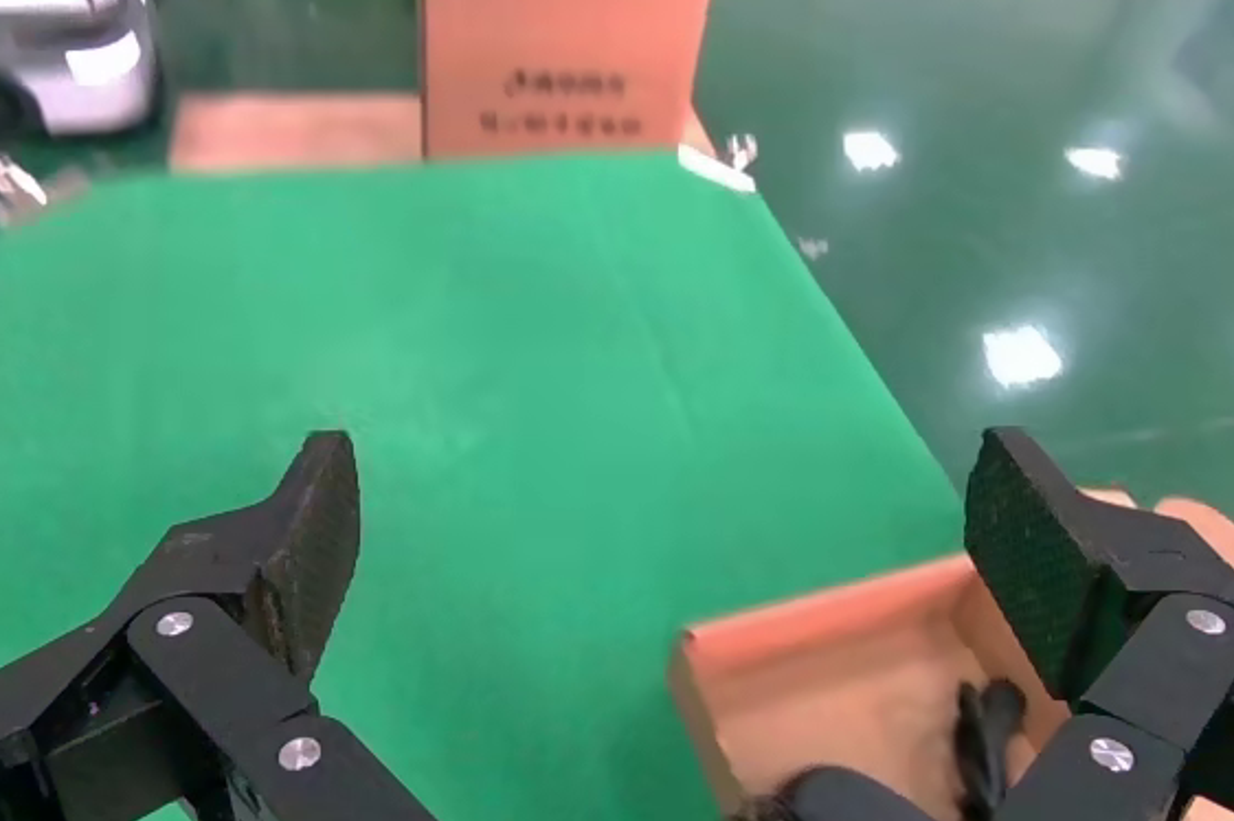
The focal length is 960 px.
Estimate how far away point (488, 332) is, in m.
0.651
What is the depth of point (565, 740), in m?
0.453
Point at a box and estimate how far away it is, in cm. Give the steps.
Position in the image: (514, 95)
Opposite edges: (424, 16), (703, 16)
Apparent size = 703 - 424 = 279 px
Real size ≈ 39.2 cm
Distance = focal length × real size / apparent size = 960 × 39.2 / 279 = 134.9 cm
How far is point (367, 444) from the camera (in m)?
0.569
